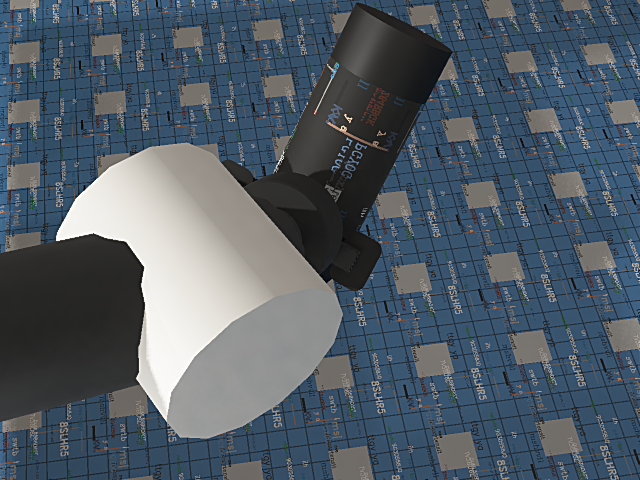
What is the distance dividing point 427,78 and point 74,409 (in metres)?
1.236

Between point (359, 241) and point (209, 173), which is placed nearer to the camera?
point (209, 173)

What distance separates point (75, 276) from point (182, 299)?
53mm

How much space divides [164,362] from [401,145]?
31.1 cm

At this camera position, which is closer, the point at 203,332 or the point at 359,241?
the point at 203,332

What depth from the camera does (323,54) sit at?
7.678 ft

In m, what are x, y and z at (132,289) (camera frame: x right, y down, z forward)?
(-0.091, 0.024, 0.529)

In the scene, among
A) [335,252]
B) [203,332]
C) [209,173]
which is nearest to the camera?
[203,332]

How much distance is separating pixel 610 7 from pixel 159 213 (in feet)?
6.906

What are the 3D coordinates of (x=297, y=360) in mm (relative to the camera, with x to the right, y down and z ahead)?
(-12, 64, 576)

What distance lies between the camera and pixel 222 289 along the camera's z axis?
0.517 m

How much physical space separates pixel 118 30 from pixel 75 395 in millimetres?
1939

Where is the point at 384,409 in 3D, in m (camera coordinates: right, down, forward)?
(0.108, 0.284, 1.823)

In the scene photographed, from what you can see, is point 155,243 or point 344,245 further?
point 344,245

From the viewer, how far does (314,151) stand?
758mm

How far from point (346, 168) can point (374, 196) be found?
0.130ft

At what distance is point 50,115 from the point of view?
2217 millimetres

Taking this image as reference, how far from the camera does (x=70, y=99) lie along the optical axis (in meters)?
2.246

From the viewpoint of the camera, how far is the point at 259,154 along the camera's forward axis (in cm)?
216.3

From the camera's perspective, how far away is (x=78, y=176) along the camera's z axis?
83.48 inches

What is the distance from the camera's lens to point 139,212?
21.50 inches

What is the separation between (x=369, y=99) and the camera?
740 millimetres

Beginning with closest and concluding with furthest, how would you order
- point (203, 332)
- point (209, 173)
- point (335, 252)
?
point (203, 332), point (209, 173), point (335, 252)
